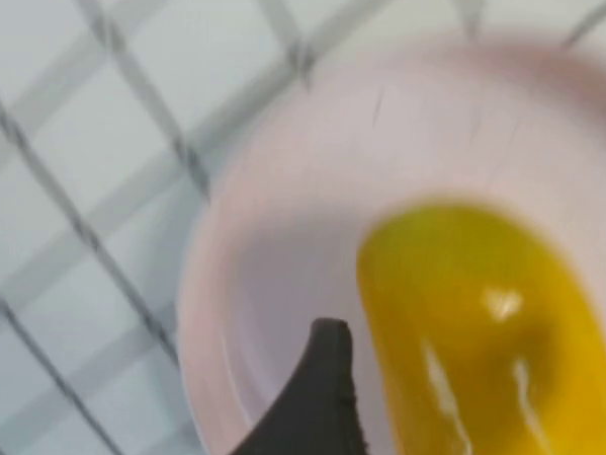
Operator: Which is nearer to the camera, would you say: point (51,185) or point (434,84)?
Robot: Point (434,84).
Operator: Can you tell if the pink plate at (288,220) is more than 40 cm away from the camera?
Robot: No.
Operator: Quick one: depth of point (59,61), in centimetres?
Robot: About 21.4 cm.
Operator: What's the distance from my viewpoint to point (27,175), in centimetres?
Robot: About 23.0 cm.
